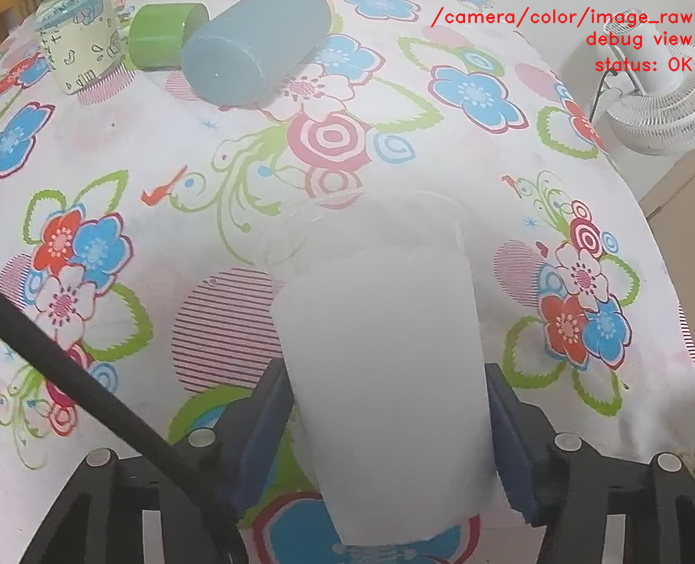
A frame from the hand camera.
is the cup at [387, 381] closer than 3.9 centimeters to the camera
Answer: no
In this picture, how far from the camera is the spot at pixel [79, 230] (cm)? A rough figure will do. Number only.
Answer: 16
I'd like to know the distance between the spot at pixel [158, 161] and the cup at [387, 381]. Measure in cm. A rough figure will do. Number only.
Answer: 18
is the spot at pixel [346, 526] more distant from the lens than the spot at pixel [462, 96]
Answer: no
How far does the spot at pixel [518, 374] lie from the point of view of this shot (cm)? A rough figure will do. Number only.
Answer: 15
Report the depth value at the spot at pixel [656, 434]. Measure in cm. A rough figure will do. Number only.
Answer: 14
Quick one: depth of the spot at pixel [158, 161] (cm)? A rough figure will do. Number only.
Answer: 18
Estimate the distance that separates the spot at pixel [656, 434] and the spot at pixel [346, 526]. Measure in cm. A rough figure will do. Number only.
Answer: 18
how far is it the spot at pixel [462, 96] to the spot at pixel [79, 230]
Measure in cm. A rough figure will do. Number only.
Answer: 27
